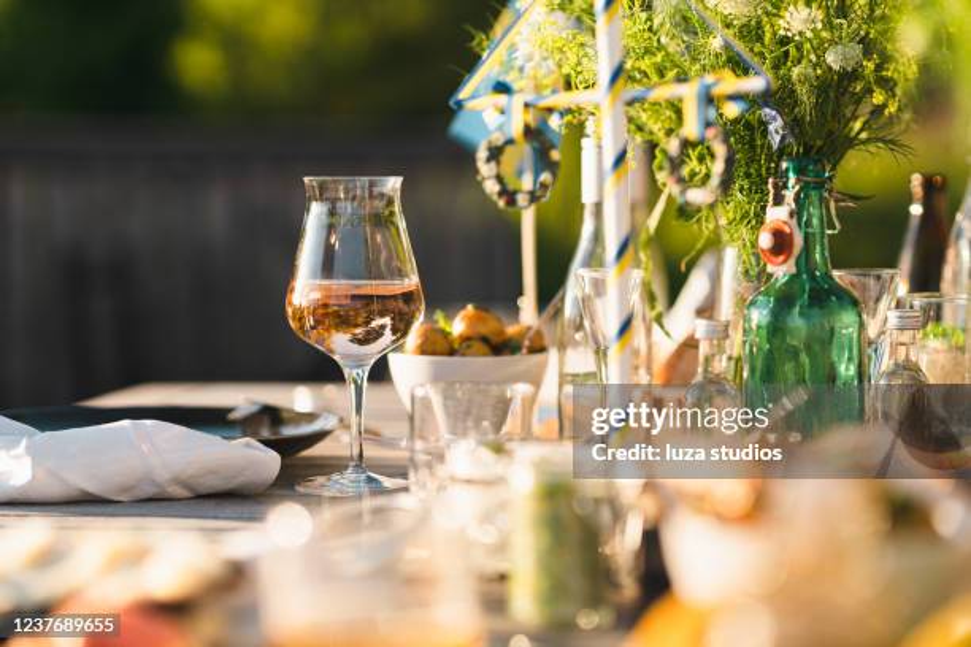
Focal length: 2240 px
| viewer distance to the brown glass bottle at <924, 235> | 7 feet |
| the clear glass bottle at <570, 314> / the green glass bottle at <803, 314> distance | 1 foot |
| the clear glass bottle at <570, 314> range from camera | 6 feet |
